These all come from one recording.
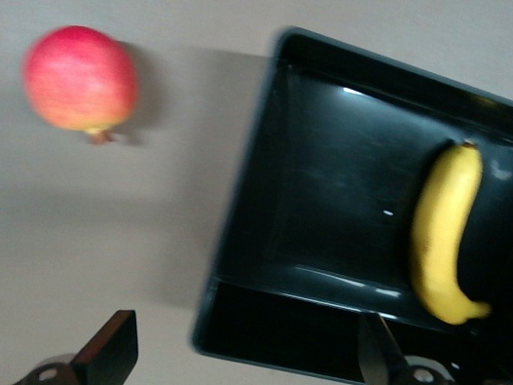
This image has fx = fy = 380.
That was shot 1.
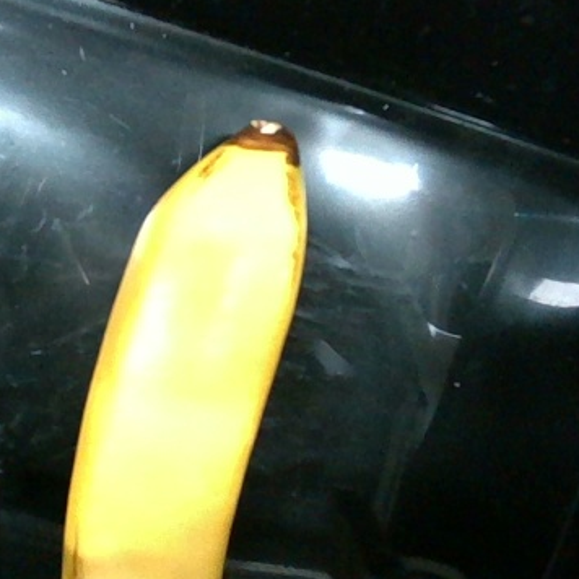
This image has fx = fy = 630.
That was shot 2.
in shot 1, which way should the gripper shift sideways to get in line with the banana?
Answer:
right
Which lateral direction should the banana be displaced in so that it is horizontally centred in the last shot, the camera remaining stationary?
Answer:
right
